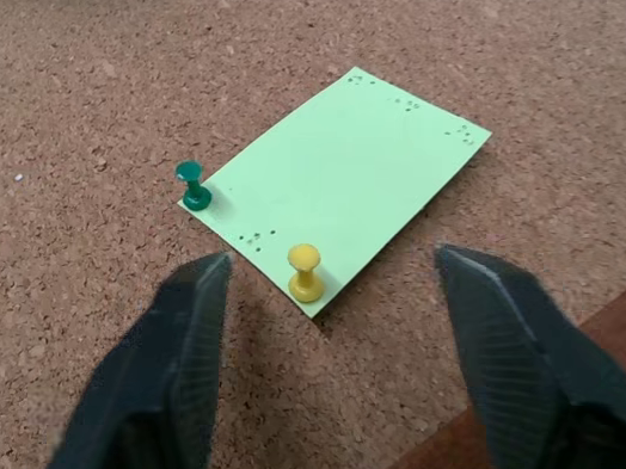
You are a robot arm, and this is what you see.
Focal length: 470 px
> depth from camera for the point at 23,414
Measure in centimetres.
10.1 cm
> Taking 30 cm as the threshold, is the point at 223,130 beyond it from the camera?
No
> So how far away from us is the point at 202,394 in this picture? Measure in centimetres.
8.5 cm
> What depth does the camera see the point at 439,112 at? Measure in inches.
5.6 in
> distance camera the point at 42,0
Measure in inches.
6.6 in
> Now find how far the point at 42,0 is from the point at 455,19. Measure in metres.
0.154 m
